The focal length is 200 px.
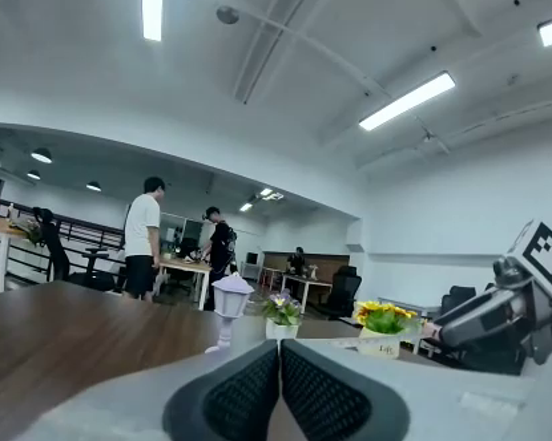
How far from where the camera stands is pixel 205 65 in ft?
8.15

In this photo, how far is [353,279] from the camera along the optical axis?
296.3 centimetres

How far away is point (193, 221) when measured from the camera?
505.0 centimetres

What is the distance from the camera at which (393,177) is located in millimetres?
3351

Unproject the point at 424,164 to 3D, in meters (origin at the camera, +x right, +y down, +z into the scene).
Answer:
(2.427, -0.963, 2.819)

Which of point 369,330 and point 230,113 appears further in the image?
point 230,113

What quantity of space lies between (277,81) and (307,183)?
1.66 metres

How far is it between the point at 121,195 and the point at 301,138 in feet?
14.68

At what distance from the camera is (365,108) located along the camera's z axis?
8.476 feet

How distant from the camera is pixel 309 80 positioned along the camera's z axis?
8.178ft

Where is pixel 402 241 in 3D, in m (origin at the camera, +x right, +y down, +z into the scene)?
(2.022, 0.304, 2.892)

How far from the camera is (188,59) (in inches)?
95.51

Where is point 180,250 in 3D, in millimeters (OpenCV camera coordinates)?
(-1518, 461, 2958)

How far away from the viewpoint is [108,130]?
90.40 inches

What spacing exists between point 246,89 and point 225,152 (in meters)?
1.03

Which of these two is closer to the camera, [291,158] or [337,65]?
[337,65]

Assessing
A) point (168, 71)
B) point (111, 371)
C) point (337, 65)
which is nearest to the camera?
point (111, 371)

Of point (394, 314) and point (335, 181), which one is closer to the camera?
point (394, 314)

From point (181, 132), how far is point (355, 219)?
340.2 cm

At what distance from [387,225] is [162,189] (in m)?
3.42

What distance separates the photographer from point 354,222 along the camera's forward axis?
3.78m

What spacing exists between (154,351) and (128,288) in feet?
5.63

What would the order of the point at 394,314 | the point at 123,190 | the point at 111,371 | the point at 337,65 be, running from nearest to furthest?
the point at 111,371 → the point at 394,314 → the point at 337,65 → the point at 123,190
